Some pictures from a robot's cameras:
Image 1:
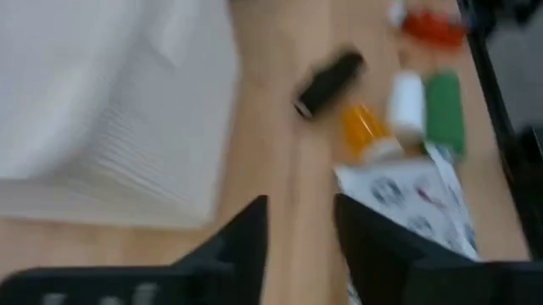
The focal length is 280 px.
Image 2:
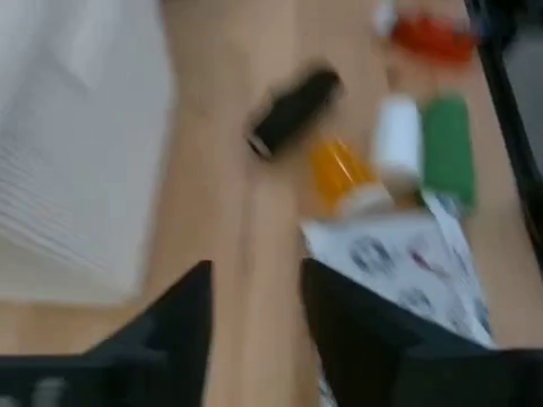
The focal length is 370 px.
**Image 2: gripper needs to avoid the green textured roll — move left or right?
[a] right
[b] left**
b

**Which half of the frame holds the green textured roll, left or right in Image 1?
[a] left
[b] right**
b

